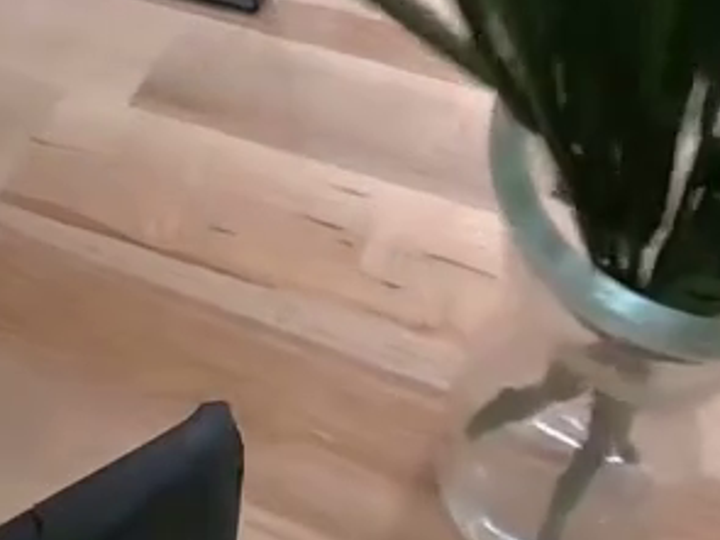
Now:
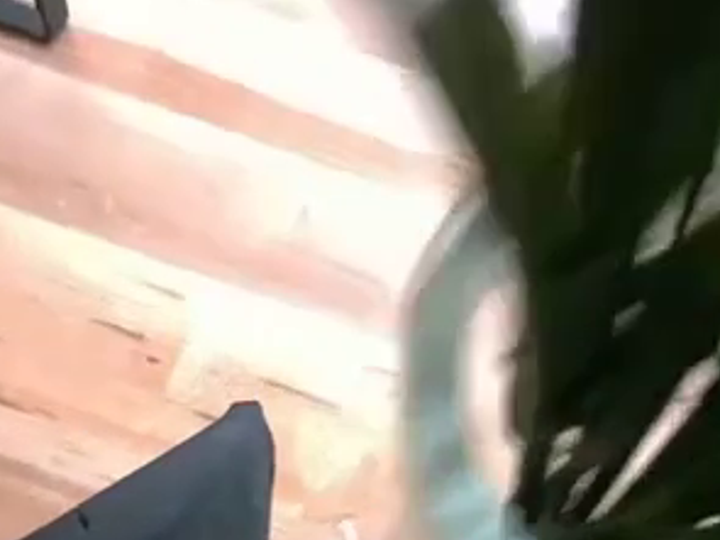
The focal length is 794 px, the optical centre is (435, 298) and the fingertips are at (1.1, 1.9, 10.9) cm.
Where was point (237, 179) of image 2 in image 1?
[402, 104]
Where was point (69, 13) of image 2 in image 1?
out of view
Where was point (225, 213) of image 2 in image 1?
[395, 131]
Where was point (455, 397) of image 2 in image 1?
[540, 215]
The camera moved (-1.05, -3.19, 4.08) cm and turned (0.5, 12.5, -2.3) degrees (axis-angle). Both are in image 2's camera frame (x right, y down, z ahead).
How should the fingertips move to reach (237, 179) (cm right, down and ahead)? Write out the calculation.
Same point in image 1: (402, 104)
Lens distortion: small
Corrected for the turn = (402, 104) rotated by (-0.5, -12.5, 2.3) degrees = (232, 100)
Parallax in y = 100 − 179 = -79 px
Pixels from centre = 100 − 298 = -198 px
Depth = (focal length × move down − pixels from centre × move ahead) / parallax = (794 × (-3.19) − (-198) × 4.08) / (-79) = (-2532.86 − (-807.84)) / (-79) = -1725.02 / (-79) = 21.8 cm
Right of the camera = (x − centre x) × depth / focal length = (237 − 435) × 21.8 / 794 = -5.4 cm
Down from the camera = (y − centre y) × depth / focal length = (179 − 298) × 21.8 / 794 = -3.3 cm
Offset = (right, down, depth) − fingertips = (-5.4, -3.3, 21.8) − (1.1, 1.9, 10.9) = (-6.5, -5.2, 10.9) cm
Between the fingers? no
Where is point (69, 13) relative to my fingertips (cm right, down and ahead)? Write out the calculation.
Same point in image 1: out of view, so can't triangulate
Depth ≈ 23.2 cm
Right of the camera = (x − centre x) × depth / focal length = (69 − 435) × 23.2 / 794 = -10.7 cm
Down from the camera = (y − centre y) × depth / focal length = (13 − 298) × 23.2 / 794 = -8.3 cm
Offset = (right, down, depth) − fingertips = (-10.7, -8.3, 23.2) − (1.1, 1.9, 10.9) = (-11.8, -10.2, 12.3) cm
Between the fingers? no
